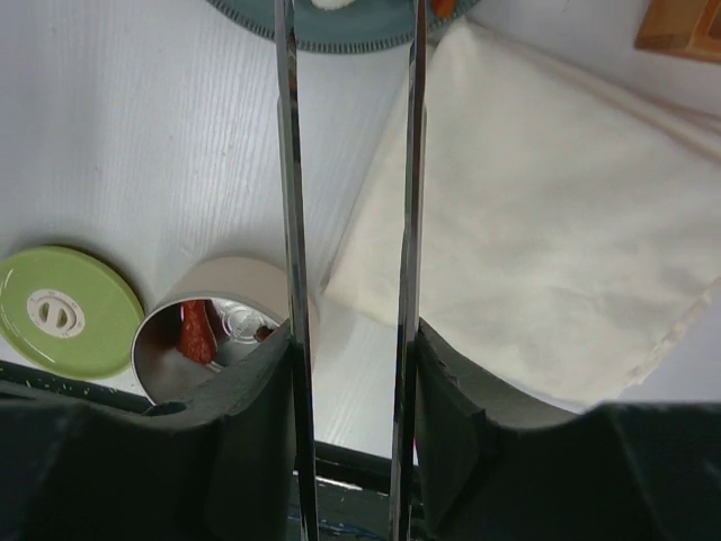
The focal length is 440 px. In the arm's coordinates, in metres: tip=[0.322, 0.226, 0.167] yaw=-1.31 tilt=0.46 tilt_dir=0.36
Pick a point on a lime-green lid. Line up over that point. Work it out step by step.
Lime-green lid: pixel (71, 316)
Spot straight below the gripper: (366, 206)
Gap right in the picture ≈ -0.221 m
Gap up in the picture ≈ -0.090 m
Picture right, in the arm's axes = (cos(yaw), sin(yaw)) = (cos(-1.31), sin(-1.31)) = (0.258, -0.966)
Picture up, in the arm's axes = (-sin(yaw), cos(yaw)) = (0.966, 0.258)
Move = gap right × picture right + gap up × picture up = -0.221 × (0.258, -0.966) + (-0.090) × (0.966, 0.258) = (-0.144, 0.190) m
New position = tip + move = (0.322, 0.226) + (-0.144, 0.190) = (0.178, 0.416) m
Distance to move = √((-0.144)² + 0.190²) = 0.238 m
Lined up to begin with (within 0.02 m)? 0.238 ≥ 0.02, so no
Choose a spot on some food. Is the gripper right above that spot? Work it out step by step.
Food: pixel (196, 344)
Spot straight below the gripper: (366, 206)
Gap right in the picture ≈ -0.121 m
Gap up in the picture ≈ -0.101 m
Picture right, in the arm's axes = (cos(yaw), sin(yaw)) = (cos(-1.31), sin(-1.31)) = (0.258, -0.966)
Picture up, in the arm's axes = (-sin(yaw), cos(yaw)) = (0.966, 0.258)
Move = gap right × picture right + gap up × picture up = -0.121 × (0.258, -0.966) + (-0.101) × (0.966, 0.258) = (-0.129, 0.091) m
New position = tip + move = (0.322, 0.226) + (-0.129, 0.091) = (0.193, 0.317) m
Distance to move = √((-0.129)² + 0.091²) = 0.158 m
Lined up (within 0.02 m)? 0.158 ≥ 0.02, so no
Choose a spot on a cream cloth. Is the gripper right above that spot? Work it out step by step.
Cream cloth: pixel (571, 220)
Spot straight below the gripper: (366, 206)
Gap right in the picture ≈ 0.128 m
Gap up in the picture ≈ -0.005 m
Picture right, in the arm's axes = (cos(yaw), sin(yaw)) = (cos(-1.31), sin(-1.31)) = (0.258, -0.966)
Picture up, in the arm's axes = (-sin(yaw), cos(yaw)) = (0.966, 0.258)
Move = gap right × picture right + gap up × picture up = 0.128 × (0.258, -0.966) + (-0.005) × (0.966, 0.258) = (0.028, -0.125) m
New position = tip + move = (0.322, 0.226) + (0.028, -0.125) = (0.350, 0.101) m
Distance to move = √(0.028² + (-0.125)²) = 0.128 m
Lined up (within 0.02 m)? 0.128 ≥ 0.02, so no
